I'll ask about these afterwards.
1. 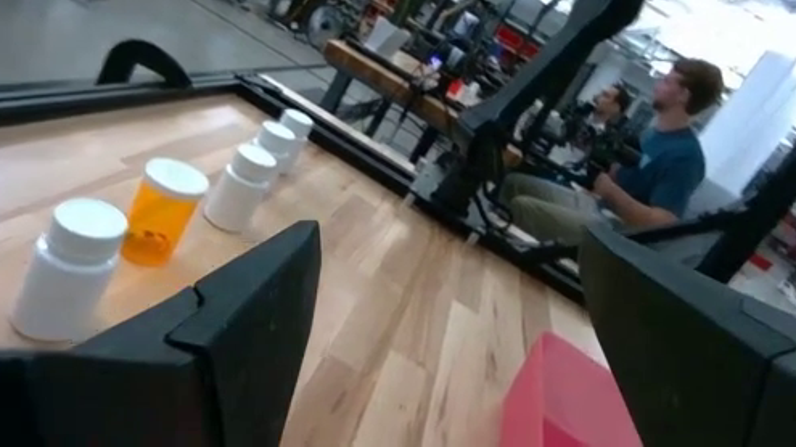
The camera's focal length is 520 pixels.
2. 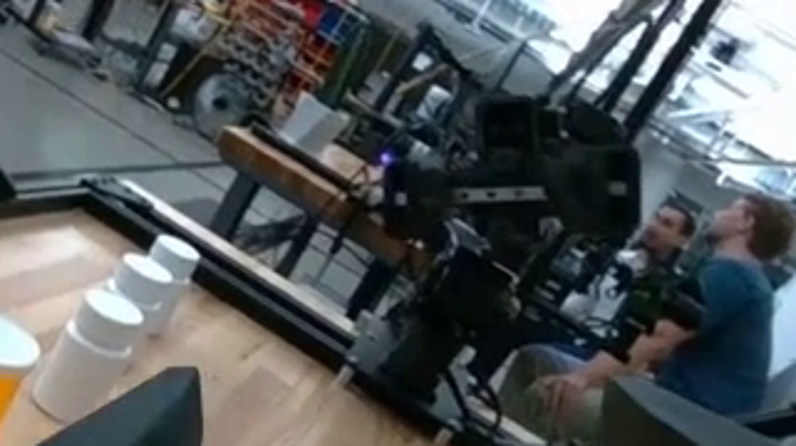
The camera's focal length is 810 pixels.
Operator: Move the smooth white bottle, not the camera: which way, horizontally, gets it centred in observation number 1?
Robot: right
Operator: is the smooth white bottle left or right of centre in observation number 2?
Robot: left
